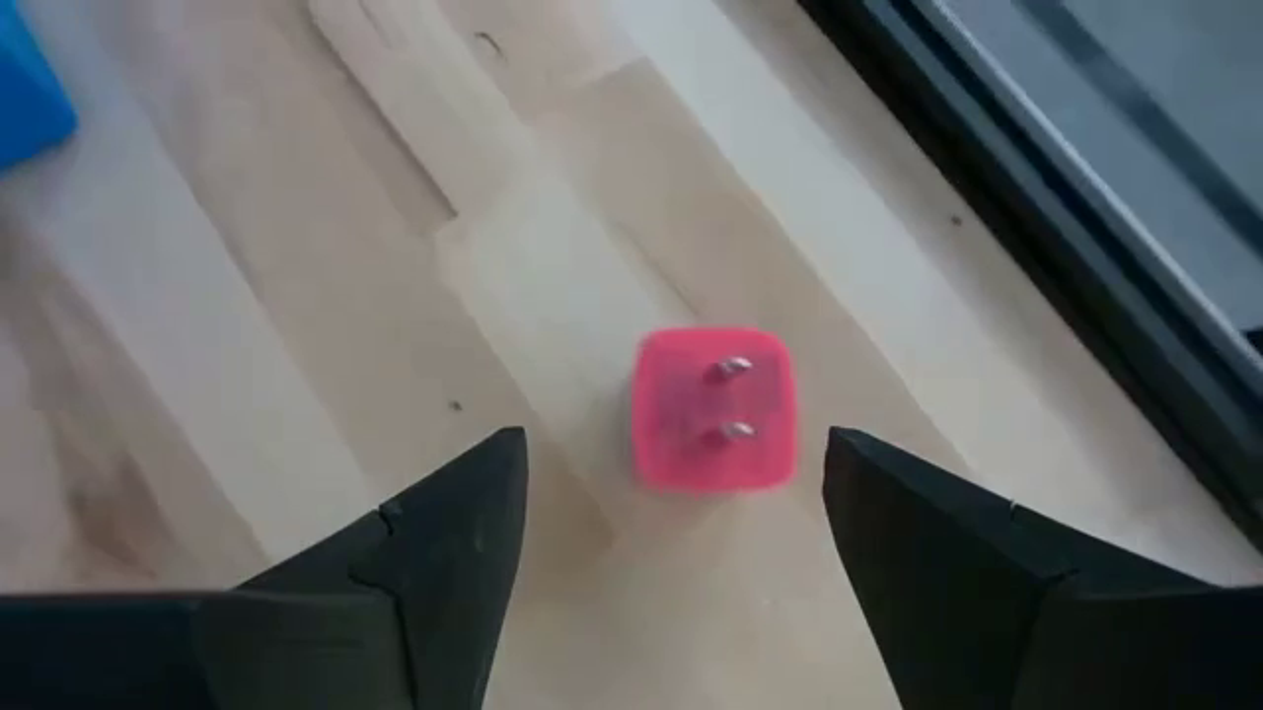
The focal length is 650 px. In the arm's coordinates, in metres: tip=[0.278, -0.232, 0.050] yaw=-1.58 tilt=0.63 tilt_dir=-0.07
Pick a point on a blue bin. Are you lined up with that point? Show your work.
Blue bin: pixel (36, 115)
Going straight down, the gripper lands at: (658, 483)
Gap right in the picture ≈ -0.158 m
Gap up in the picture ≈ 0.089 m
Picture right, in the arm's axes = (cos(yaw), sin(yaw)) = (cos(-1.58), sin(-1.58)) = (-0.009, -1.000)
Picture up, in the arm's axes = (-sin(yaw), cos(yaw)) = (1.000, -0.009)
Move = gap right × picture right + gap up × picture up = -0.158 × (-0.009, -1.000) + 0.089 × (1.000, -0.009) = (0.090, 0.157) m
Goal = tip + move = (0.278, -0.232) + (0.090, 0.157) = (0.368, -0.075) m
Length of the move = √(0.090² + 0.157²) = 0.181 m
Lined up (within 0.02 m)? 0.181 ≥ 0.02, so no
